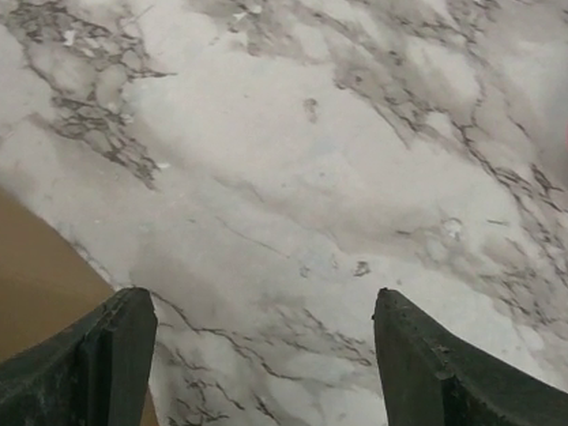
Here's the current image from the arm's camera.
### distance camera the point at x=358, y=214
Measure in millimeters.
270 mm.

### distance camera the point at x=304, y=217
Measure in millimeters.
271 mm.

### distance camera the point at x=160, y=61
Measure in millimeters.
292 mm.

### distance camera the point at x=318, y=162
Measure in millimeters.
276 mm.

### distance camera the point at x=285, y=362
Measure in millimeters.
256 mm.

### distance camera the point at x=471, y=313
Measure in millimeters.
257 mm.

